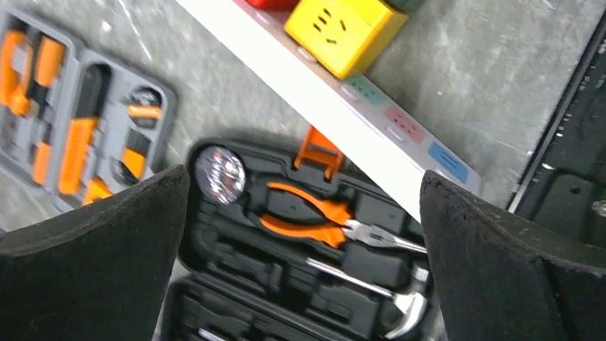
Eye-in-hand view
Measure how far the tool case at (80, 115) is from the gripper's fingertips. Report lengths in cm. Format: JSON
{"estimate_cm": 37.2}
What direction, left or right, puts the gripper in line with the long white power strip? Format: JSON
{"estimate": "right"}
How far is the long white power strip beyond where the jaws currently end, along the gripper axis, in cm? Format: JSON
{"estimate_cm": 9.4}
